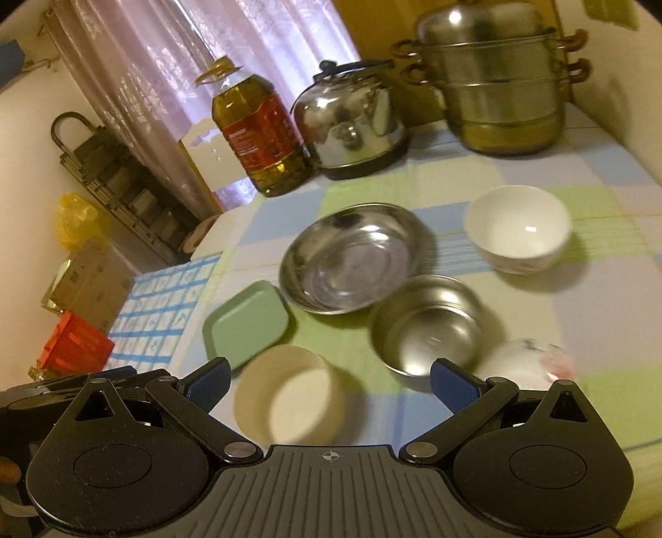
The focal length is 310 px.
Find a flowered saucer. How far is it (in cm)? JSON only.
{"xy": [524, 360], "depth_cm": 24.7}
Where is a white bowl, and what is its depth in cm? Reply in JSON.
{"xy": [516, 228], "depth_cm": 31.8}
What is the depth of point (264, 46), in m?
1.226
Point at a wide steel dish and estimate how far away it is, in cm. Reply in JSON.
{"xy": [351, 256], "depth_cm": 45.5}
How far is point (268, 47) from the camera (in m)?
1.231
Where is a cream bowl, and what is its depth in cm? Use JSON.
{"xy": [290, 402], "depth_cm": 33.9}
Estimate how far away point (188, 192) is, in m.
2.130
